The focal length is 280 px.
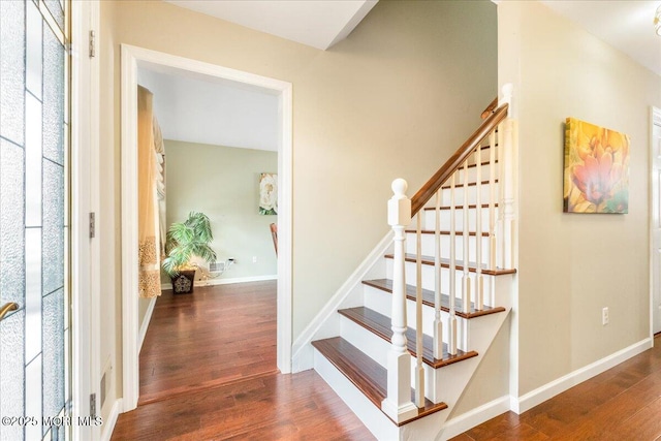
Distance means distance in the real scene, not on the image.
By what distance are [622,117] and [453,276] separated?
2104mm

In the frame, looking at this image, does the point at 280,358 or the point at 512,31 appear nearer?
the point at 512,31

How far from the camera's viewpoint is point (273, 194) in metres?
5.56

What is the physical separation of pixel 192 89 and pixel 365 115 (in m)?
1.99

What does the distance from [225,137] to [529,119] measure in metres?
4.36

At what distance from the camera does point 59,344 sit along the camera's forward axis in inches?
40.0

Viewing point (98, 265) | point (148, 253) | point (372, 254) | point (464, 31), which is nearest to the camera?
point (98, 265)

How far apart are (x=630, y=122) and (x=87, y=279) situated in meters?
3.71

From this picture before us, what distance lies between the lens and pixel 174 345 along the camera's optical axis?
247cm

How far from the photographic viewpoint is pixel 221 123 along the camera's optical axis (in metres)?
4.08

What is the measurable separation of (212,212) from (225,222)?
299mm

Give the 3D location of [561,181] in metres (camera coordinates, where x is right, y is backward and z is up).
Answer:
(1.48, -1.79, 0.25)

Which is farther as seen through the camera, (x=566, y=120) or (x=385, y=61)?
(x=385, y=61)

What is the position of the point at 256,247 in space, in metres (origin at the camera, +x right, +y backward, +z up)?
(-1.44, -5.44, -0.52)

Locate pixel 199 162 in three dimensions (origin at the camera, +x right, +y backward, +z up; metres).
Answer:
(-2.36, -5.05, 1.04)

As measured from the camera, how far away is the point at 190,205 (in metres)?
4.95

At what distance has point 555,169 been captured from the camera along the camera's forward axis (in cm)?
177

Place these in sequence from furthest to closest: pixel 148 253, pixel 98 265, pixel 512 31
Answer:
pixel 148 253, pixel 512 31, pixel 98 265

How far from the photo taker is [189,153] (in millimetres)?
4980

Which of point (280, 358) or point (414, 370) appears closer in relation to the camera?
point (414, 370)

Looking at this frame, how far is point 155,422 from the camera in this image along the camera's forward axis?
4.98ft

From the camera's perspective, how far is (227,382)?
190 cm

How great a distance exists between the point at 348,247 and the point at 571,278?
151 centimetres
